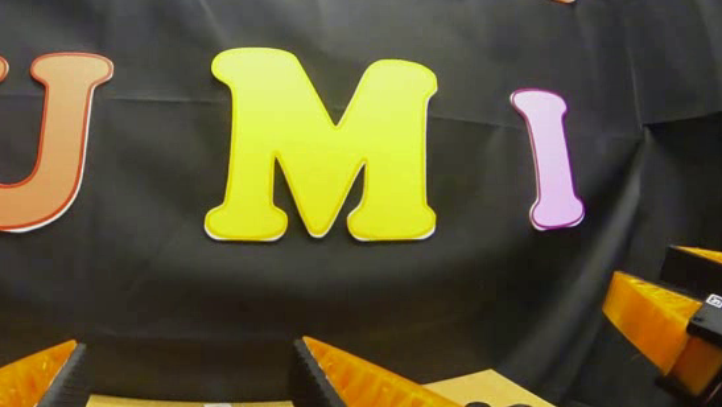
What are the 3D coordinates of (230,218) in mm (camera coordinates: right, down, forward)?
(-185, 26, 581)

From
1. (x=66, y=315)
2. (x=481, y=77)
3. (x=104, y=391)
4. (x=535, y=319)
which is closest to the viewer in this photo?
(x=66, y=315)

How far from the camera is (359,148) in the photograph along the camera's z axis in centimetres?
64.8

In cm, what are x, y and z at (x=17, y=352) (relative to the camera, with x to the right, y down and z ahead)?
(-51.9, 30.1, 47.8)

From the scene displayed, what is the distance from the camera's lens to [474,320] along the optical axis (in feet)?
2.588

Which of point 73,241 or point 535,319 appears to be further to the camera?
point 535,319

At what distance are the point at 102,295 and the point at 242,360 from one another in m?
0.250

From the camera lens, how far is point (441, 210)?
27.88 inches

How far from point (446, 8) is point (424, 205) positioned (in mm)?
425

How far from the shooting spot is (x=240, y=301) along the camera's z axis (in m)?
0.589

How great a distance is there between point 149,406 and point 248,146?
1.725 ft

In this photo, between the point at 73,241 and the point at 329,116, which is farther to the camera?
the point at 329,116

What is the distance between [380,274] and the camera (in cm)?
65.6

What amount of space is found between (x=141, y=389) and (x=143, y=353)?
0.326 feet

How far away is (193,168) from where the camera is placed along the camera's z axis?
563mm

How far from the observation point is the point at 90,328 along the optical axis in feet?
1.669

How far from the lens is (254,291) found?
1.942ft

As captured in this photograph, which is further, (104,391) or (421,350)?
(421,350)

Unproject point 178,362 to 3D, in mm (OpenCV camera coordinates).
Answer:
(-263, 294, 580)

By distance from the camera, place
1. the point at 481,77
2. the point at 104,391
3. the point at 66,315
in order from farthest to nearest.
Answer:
the point at 481,77 > the point at 104,391 > the point at 66,315

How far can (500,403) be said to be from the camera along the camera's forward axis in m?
0.742

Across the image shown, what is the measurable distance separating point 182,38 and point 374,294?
53.8 cm

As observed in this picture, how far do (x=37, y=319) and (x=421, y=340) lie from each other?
653mm
